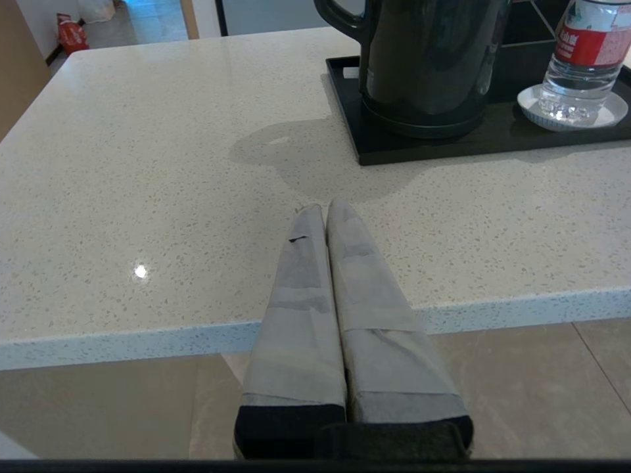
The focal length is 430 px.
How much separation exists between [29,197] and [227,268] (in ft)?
0.815

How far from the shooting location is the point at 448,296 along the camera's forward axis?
0.328 meters

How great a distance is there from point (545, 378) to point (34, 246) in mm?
1229

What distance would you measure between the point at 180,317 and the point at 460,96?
1.094ft

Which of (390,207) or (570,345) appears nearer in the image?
(390,207)

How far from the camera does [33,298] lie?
0.327m

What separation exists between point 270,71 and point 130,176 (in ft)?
0.933

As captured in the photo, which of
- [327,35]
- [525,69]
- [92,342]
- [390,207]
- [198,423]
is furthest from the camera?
[198,423]

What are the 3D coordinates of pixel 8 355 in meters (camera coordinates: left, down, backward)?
(0.238, 0.092, -0.308)

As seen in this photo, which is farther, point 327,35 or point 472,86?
point 327,35

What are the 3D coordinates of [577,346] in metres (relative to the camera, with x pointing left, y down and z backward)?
(-0.724, 0.306, -1.223)

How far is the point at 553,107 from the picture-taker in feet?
1.531

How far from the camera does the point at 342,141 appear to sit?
1.570ft

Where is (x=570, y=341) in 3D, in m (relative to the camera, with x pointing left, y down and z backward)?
(-0.712, 0.295, -1.236)

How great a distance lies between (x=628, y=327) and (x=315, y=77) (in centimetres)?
122.3

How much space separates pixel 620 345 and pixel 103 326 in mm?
1380

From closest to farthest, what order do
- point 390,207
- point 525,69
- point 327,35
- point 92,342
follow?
point 92,342
point 390,207
point 525,69
point 327,35

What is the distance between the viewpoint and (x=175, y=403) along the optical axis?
95.2 centimetres

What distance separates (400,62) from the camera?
1.334 ft

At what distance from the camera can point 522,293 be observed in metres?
0.327

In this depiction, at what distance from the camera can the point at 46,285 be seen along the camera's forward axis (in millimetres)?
337

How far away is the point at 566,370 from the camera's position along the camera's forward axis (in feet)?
3.857
